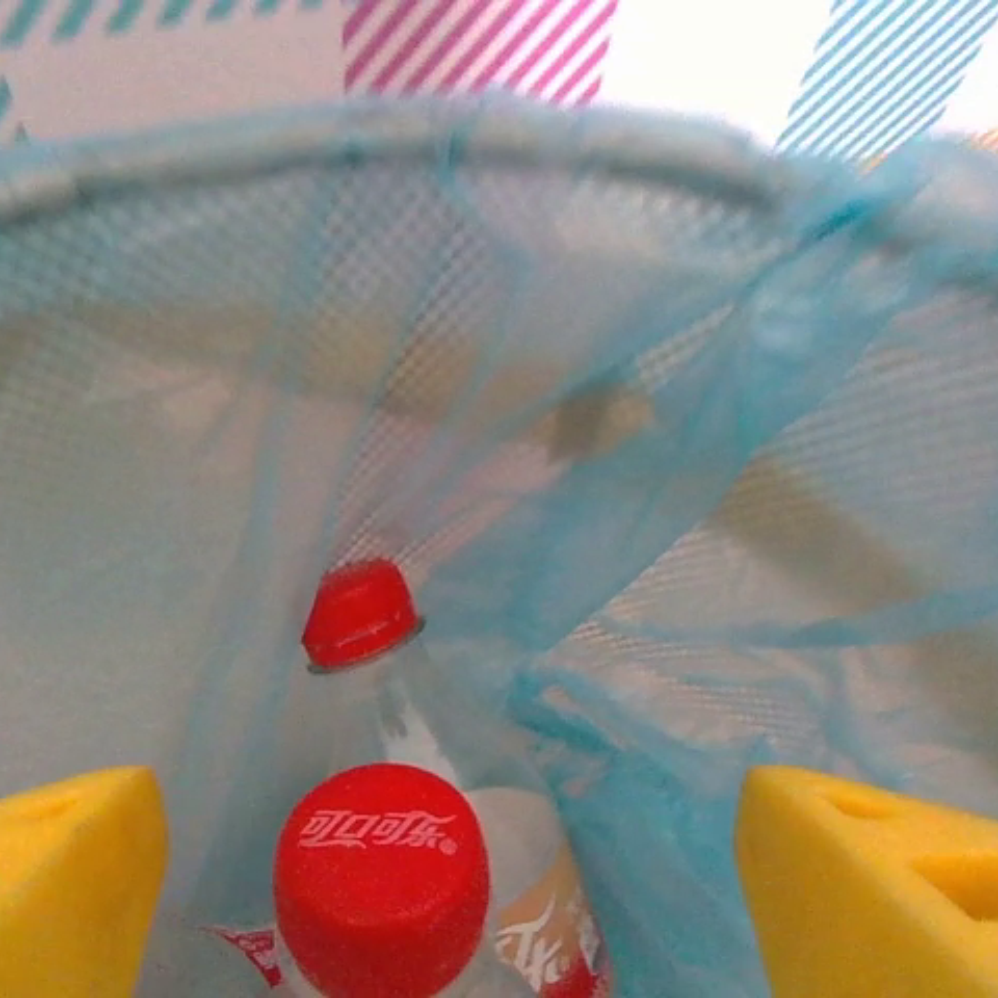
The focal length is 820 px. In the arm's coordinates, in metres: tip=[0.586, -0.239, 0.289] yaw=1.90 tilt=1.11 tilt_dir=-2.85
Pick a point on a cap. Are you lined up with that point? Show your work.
Cap: at (360, 618)
Going straight down, the gripper lands at: (438, 857)
Gap right in the picture ~ -0.015 m
Gap up in the picture ~ 0.072 m
Picture right, in the arm's axes = (cos(yaw), sin(yaw)) = (cos(1.90), sin(1.90)) = (-0.323, 0.946)
Picture up, in the arm's axes = (-sin(yaw), cos(yaw)) = (-0.946, -0.323)
Move = gap right * picture right + gap up * picture up = -0.015 * (-0.323, 0.946) + 0.072 * (-0.946, -0.323) = (-0.063, -0.037) m
Goal = tip + move = (0.586, -0.239) + (-0.063, -0.037) = (0.523, -0.276) m
Distance to move = sqrt((-0.063)**2 + (-0.037)**2) = 0.073 m
Lined up (within 0.02 m)? 0.073 >= 0.02, so no
